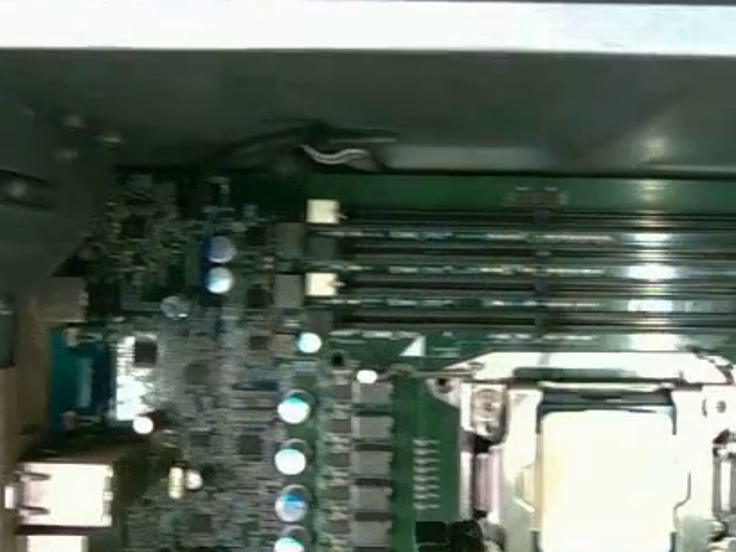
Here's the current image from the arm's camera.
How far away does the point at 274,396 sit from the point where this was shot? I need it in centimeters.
Approximately 21.7 centimeters.

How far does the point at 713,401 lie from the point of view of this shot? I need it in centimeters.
The depth is 20.9 centimeters.

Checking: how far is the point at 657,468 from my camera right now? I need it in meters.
Approximately 0.206 meters.

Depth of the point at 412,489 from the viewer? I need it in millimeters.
Roughly 216 millimeters from the viewpoint.

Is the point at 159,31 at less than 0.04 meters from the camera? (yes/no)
No

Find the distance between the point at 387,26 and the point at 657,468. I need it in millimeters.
Roughly 181 millimeters in a straight line.

